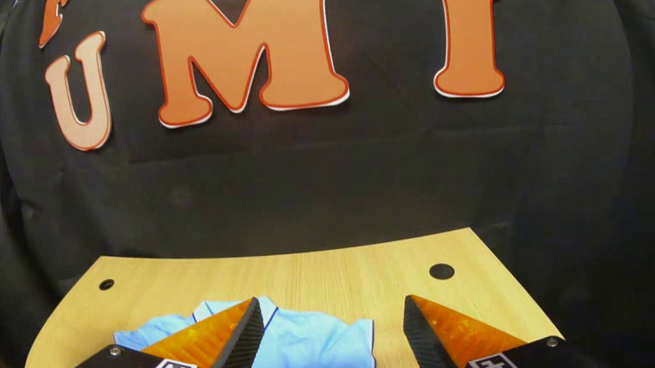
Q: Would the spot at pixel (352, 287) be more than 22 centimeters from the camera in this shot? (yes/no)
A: yes
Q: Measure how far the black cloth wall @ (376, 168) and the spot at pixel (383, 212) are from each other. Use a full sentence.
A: From the black cloth wall @ (376, 168) to the spot at pixel (383, 212) it is 12.1 centimeters.
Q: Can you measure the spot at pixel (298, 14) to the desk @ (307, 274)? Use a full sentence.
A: Between the spot at pixel (298, 14) and the desk @ (307, 274), the distance is 55.0 centimeters.
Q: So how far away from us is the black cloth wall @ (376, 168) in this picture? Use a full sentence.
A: From where the picture was taken, the black cloth wall @ (376, 168) is about 52.5 centimeters away.
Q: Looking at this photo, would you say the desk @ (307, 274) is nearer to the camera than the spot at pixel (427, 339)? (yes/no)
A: no
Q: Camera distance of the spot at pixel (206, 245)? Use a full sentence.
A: The z-distance from the camera to the spot at pixel (206, 245) is 61.1 centimeters.
